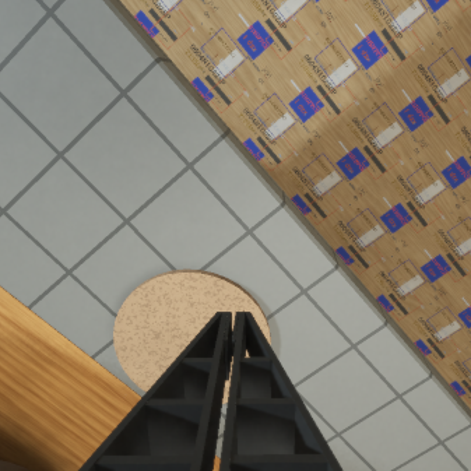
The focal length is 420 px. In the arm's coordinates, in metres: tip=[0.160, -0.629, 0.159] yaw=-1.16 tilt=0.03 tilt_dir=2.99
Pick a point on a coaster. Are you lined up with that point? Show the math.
Coaster: pixel (175, 320)
Going straight down, the gripper lands at: (251, 218)
Gap right in the image ≈ -0.044 m
Gap up in the image ≈ -0.057 m
Image right, in the arm's axes = (cos(yaw), sin(yaw)) = (cos(-1.16), sin(-1.16)) = (0.399, -0.917)
Image up, in the arm's axes = (-sin(yaw), cos(yaw)) = (0.917, 0.399)
Move = gap right * image right + gap up * image up = -0.044 * (0.399, -0.917) + (-0.057) * (0.917, 0.399) = (-0.070, 0.018) m
Target = tip + move = (0.160, -0.629) + (-0.070, 0.018) = (0.090, -0.611) m
Distance to move = sqrt((-0.070)^2 + 0.018^2) = 0.072 m
Lined up (within 0.02 m)? 0.072 >= 0.02, so no
